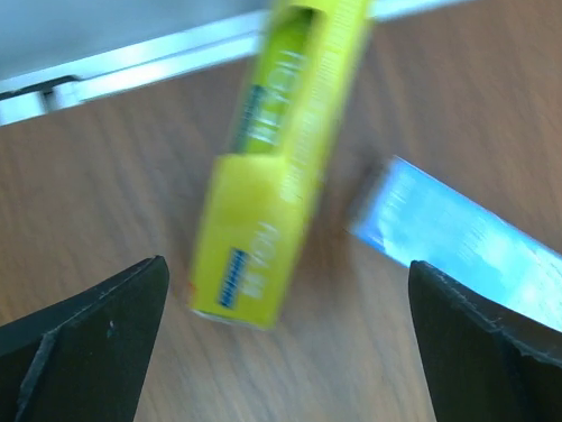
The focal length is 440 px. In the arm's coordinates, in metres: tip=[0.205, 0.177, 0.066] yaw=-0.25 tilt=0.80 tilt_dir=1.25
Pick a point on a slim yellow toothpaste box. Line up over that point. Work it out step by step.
Slim yellow toothpaste box: pixel (261, 199)
Spot straight below the gripper: (284, 259)
Offset right in the picture ≈ -0.009 m
Offset up in the picture ≈ 0.024 m
Picture right, in the arm's axes = (cos(yaw), sin(yaw)) = (cos(-0.25), sin(-0.25)) = (0.969, -0.247)
Picture up, in the arm's axes = (-sin(yaw), cos(yaw)) = (0.247, 0.969)
Move = offset right × picture right + offset up × picture up = -0.009 × (0.969, -0.247) + 0.024 × (0.247, 0.969) = (-0.003, 0.025) m
New position = tip + move = (0.205, 0.177) + (-0.003, 0.025) = (0.202, 0.202) m
Length of the move = √((-0.003)² + 0.025²) = 0.025 m
Lined up already (within 0.02 m)? 0.025 ≥ 0.02, so no
